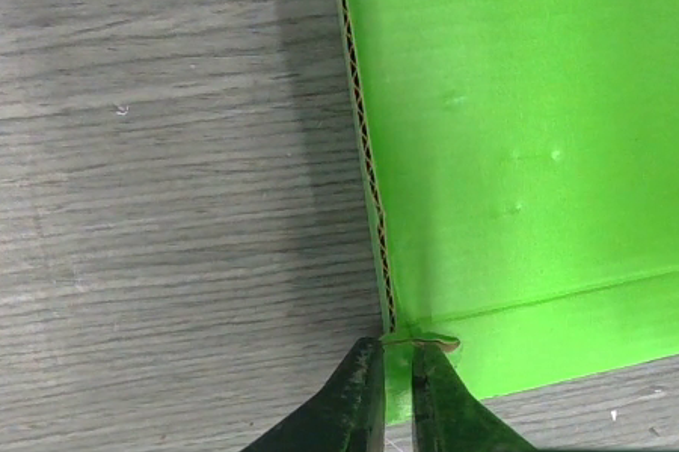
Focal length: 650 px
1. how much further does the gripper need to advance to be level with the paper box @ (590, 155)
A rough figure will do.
around 3 cm
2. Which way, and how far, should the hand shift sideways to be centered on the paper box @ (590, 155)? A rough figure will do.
right 4 cm
